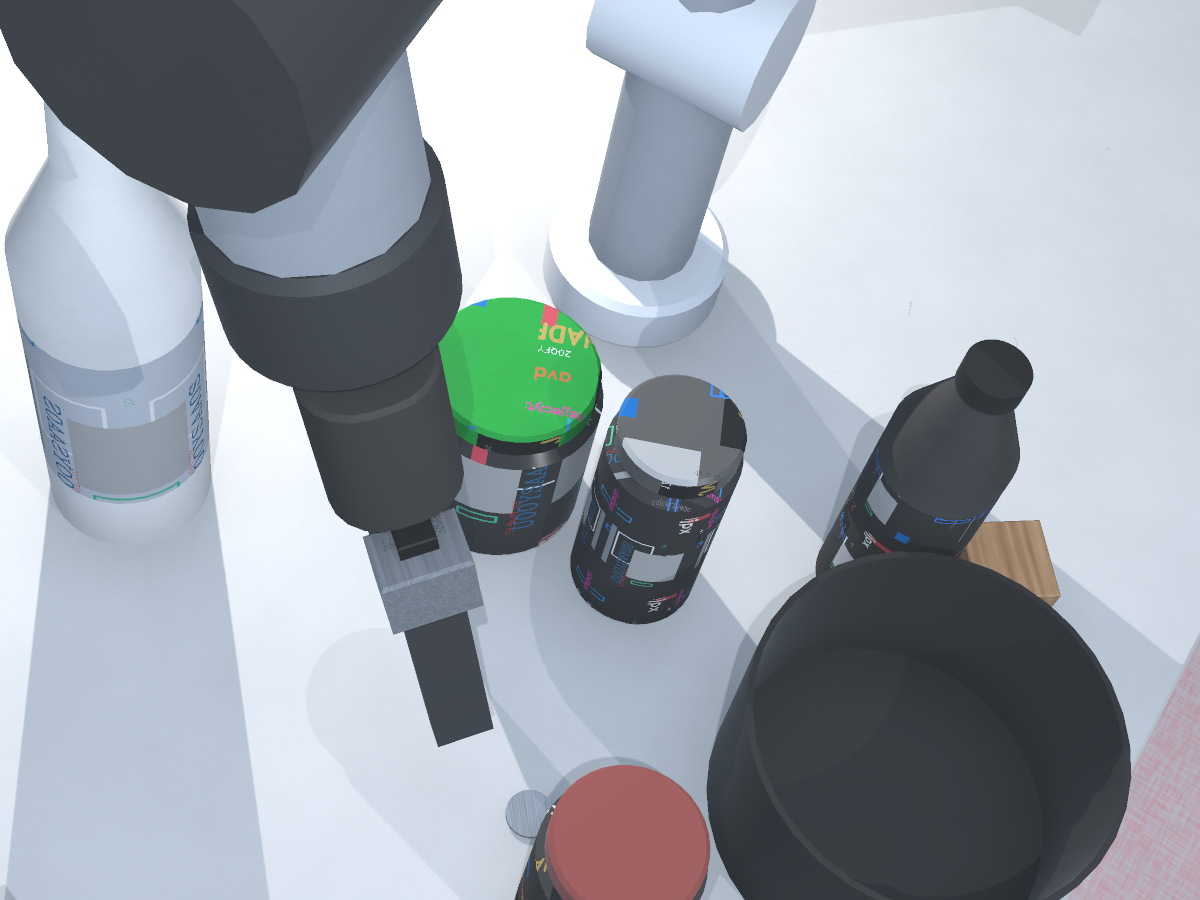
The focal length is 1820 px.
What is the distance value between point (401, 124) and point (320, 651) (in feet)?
1.613

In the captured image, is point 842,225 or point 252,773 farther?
point 842,225

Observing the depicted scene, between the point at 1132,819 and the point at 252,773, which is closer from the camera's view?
the point at 252,773

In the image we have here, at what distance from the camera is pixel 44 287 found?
2.328 ft

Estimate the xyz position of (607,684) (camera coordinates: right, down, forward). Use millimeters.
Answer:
(4, 112, 871)

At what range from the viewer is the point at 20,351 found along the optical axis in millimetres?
917

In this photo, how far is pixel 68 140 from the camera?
0.661m

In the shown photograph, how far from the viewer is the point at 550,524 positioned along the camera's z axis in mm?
886

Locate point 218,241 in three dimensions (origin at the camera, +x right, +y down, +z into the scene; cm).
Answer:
(-8.8, -4.8, 42.2)

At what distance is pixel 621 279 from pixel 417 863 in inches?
12.70

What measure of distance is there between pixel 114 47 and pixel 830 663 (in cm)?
60.3

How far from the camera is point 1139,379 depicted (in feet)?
3.344

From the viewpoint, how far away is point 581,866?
0.713 meters

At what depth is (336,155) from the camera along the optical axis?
1.285ft

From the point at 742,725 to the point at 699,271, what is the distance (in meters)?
0.285

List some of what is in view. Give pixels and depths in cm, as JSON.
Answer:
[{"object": "coin", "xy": [527, 812], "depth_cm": 83.0}]

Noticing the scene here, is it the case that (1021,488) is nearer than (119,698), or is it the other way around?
(119,698)

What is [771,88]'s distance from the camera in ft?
2.795
